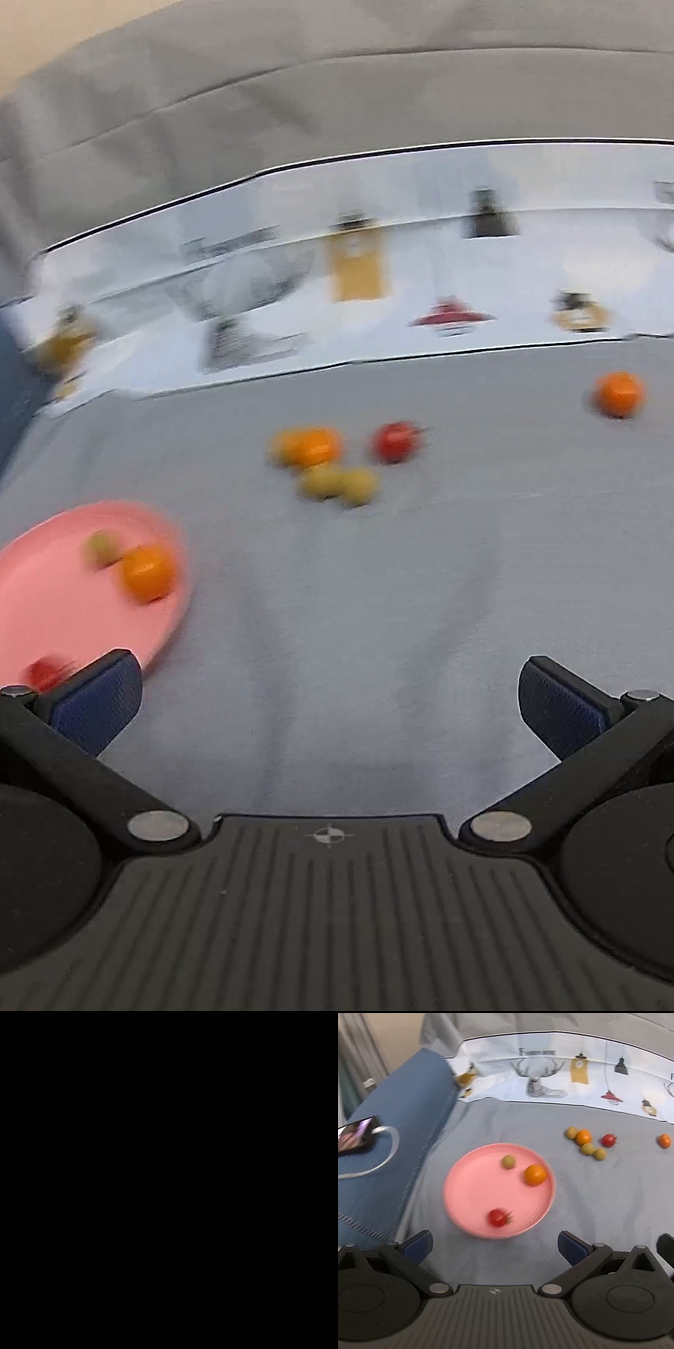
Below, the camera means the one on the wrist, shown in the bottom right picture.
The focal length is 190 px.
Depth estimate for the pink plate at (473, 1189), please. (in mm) The camera is 368 mm from the pink plate at (473, 1189).
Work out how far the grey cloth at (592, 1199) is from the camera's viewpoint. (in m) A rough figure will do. Looks like 0.34 m.
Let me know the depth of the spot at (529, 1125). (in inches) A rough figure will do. I'd estimate 18 in.
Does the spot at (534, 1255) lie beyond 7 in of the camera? yes
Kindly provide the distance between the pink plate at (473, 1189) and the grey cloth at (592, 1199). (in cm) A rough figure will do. The distance is about 23 cm.
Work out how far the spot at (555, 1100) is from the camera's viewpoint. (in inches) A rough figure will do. The spot at (555, 1100) sits about 20 in away.
